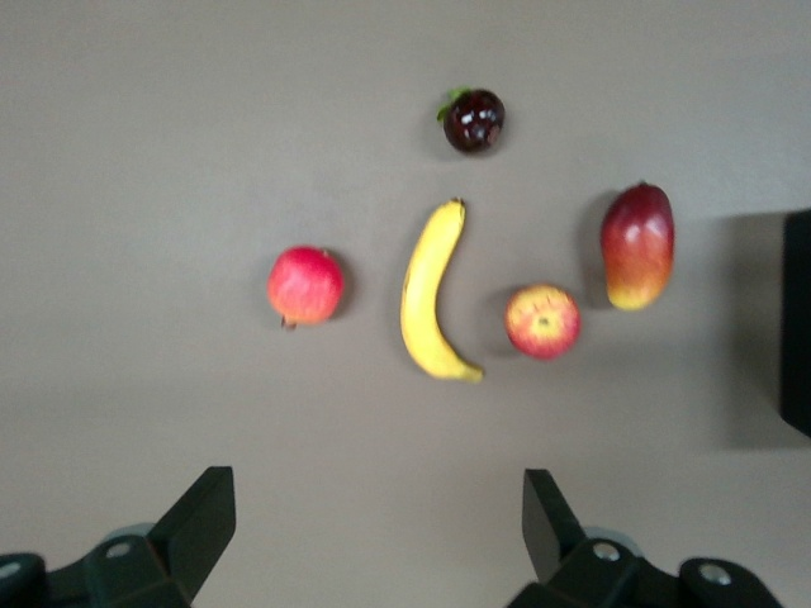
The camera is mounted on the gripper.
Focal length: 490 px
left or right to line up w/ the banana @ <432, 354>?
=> right
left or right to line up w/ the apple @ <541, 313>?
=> right
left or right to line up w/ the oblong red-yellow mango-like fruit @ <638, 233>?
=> right
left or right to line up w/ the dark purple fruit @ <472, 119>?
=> right
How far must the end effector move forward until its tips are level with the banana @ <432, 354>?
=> Around 34.5 centimeters to go.
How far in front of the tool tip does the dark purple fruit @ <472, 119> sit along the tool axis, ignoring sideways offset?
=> Close to 32.2 centimeters.
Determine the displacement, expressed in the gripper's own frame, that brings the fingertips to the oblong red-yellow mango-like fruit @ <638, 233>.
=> It's 22.3 centimeters to the right, 10.7 centimeters up and 30.2 centimeters forward in the gripper's frame.
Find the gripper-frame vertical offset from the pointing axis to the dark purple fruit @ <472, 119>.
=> The up/down move of the end effector in its own frame that lines it up with the dark purple fruit @ <472, 119> is 21.6 centimeters up.
